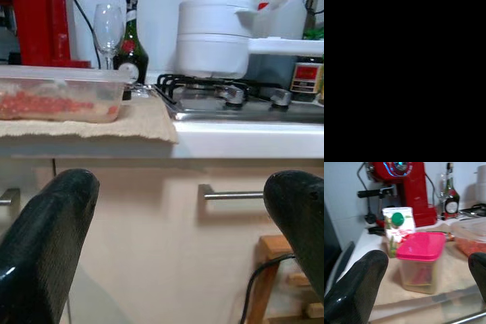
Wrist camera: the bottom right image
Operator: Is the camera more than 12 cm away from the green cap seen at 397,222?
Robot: Yes.
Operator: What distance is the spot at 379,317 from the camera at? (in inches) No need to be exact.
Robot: Estimated at 9 in.
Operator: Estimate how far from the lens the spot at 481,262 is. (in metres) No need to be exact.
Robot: 0.08 m.
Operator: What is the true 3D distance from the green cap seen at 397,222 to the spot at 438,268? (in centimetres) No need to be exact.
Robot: Close to 14 cm.
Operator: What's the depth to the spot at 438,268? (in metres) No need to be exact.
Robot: I'd estimate 0.21 m.
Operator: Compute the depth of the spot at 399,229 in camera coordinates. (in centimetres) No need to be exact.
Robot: Looks like 30 cm.
